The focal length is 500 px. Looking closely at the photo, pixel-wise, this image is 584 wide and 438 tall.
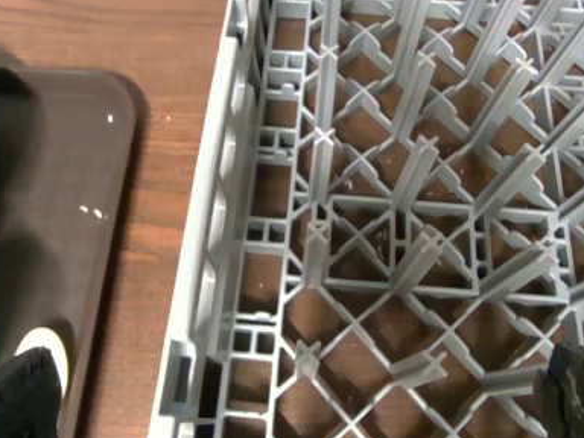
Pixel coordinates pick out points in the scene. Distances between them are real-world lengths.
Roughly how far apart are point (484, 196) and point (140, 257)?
219 millimetres

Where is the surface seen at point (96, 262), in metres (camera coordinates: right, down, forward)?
(-0.125, 0.028, 0.316)

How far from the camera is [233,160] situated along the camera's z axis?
27.3cm

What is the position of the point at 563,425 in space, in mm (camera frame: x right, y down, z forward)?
(47, 36, 86)

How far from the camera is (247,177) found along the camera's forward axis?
308 mm

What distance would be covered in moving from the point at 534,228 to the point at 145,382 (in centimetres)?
25.8

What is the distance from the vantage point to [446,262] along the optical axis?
0.306m

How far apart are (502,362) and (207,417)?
0.171 meters

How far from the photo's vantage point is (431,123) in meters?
0.347

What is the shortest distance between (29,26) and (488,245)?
385mm

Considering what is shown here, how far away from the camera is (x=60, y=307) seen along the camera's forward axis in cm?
30.7

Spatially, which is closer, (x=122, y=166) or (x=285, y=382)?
(x=285, y=382)

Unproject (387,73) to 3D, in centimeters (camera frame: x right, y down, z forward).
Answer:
(7.0, -10.8, 36.3)

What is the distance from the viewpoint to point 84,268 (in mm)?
317

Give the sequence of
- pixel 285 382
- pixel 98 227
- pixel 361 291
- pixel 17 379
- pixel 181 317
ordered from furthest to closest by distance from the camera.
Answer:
pixel 98 227 → pixel 361 291 → pixel 285 382 → pixel 181 317 → pixel 17 379

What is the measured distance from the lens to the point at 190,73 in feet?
1.225

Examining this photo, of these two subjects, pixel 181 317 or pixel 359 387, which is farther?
pixel 359 387

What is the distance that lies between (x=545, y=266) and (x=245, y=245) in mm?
165

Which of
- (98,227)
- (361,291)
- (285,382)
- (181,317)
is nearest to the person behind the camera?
(181,317)

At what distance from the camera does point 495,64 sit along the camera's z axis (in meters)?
0.360

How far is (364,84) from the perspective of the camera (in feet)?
1.182

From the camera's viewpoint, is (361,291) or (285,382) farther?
(361,291)

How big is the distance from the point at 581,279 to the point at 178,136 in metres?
0.281
